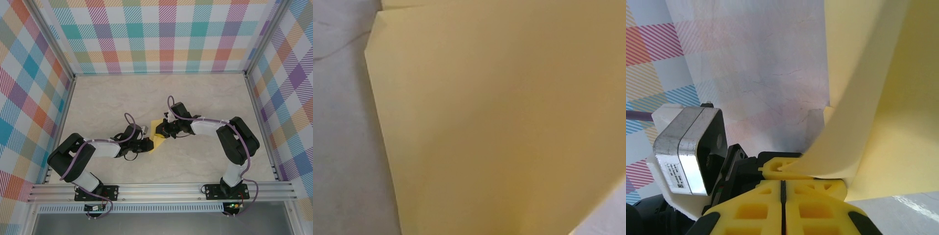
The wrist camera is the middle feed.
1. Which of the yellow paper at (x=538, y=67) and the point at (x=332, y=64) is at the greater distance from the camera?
The yellow paper at (x=538, y=67).
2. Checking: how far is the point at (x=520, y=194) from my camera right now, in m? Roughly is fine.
0.10 m.
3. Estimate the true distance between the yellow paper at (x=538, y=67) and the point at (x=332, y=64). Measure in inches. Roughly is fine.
2 in.
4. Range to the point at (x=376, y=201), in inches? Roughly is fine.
3 in.
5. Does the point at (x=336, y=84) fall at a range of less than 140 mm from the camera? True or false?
True.
